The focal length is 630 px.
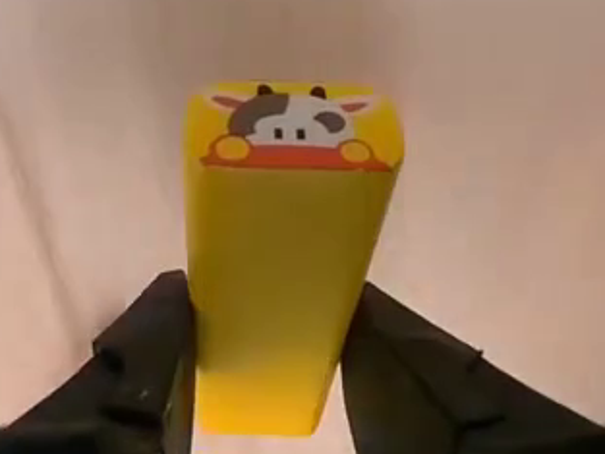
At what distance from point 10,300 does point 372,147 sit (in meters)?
0.129

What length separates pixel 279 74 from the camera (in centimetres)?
14.1

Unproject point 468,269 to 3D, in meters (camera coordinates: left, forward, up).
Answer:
(-0.043, 0.170, -0.011)

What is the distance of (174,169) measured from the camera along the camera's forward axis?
149 mm

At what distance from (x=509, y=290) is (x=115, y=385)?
131 mm

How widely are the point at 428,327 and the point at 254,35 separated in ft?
0.258

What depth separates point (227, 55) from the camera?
13.7cm

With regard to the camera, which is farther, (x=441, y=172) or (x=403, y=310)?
(x=441, y=172)

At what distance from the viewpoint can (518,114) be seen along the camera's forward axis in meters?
0.151

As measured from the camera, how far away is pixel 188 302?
0.092m

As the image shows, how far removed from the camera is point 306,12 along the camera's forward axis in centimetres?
13.5

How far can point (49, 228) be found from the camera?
6.05 inches

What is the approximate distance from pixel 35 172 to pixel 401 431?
11.0cm

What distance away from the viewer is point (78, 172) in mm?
147

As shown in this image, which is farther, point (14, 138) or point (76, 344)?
point (76, 344)

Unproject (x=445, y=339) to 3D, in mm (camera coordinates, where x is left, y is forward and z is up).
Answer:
(-18, 84, -14)

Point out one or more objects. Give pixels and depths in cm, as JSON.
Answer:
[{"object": "yellow block", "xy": [287, 283], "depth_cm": 8.4}]

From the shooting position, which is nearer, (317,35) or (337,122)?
(337,122)
